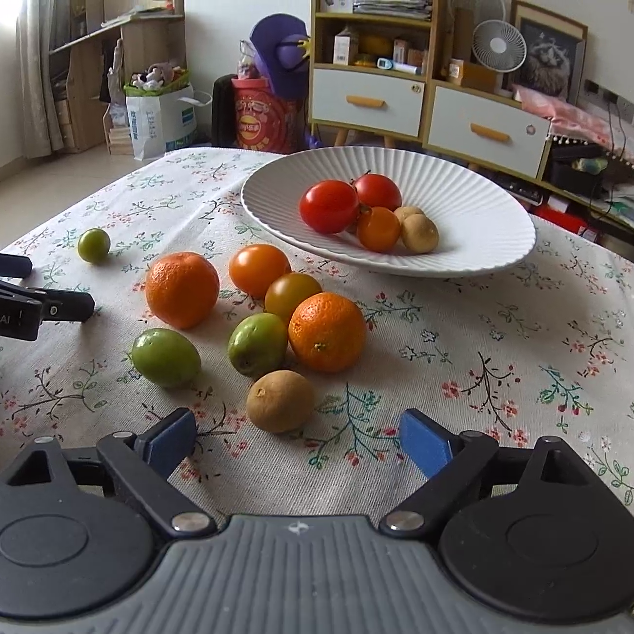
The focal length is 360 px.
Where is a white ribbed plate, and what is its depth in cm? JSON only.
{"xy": [485, 229], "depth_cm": 23.2}
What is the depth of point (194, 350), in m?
0.166
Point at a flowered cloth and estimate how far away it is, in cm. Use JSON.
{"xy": [572, 344], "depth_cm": 19.2}
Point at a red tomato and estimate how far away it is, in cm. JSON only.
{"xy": [330, 203], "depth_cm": 21.7}
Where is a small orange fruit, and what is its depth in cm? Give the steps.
Pixel: (328, 328)
Endpoints: (291, 318), (363, 348)
Apparent size = √((363 − 291)² + (348 − 318)²) = 78 px
Real size ≈ 3.6 cm
Depth = focal length × real size ÷ apparent size = 360 × 3.6 ÷ 78 = 16.6 cm
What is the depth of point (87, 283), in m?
0.232
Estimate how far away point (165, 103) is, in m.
1.228
